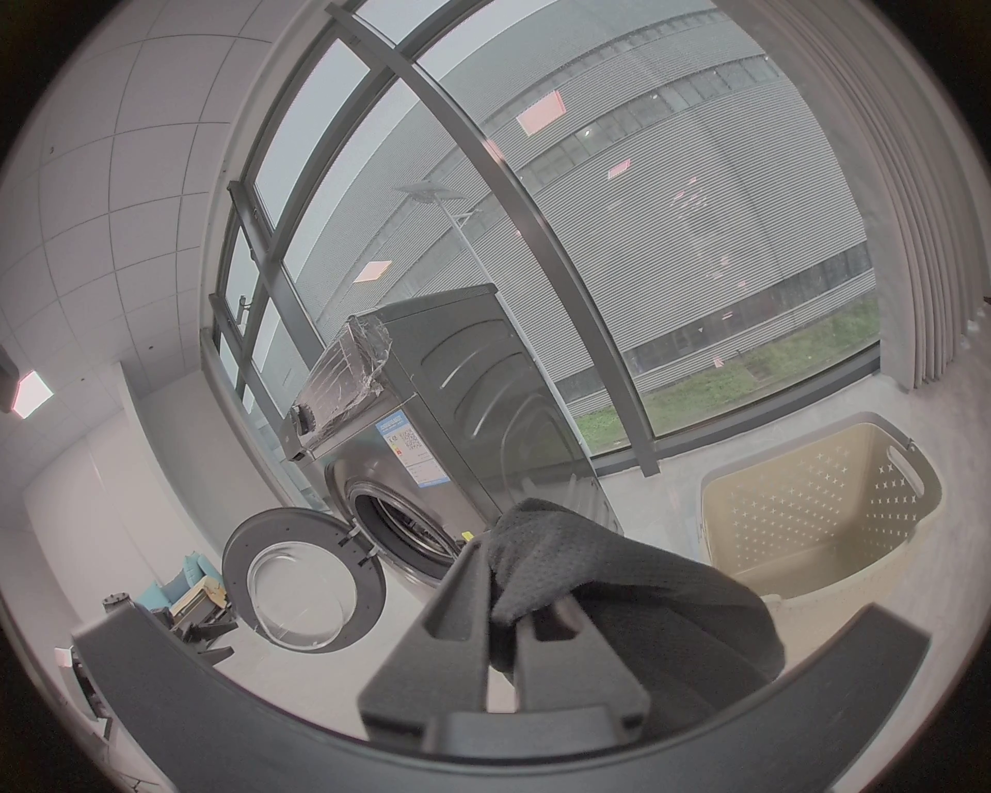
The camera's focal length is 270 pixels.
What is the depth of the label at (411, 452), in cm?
35.8
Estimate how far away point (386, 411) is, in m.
0.323
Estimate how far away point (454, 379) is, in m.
0.389
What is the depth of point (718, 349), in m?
0.752
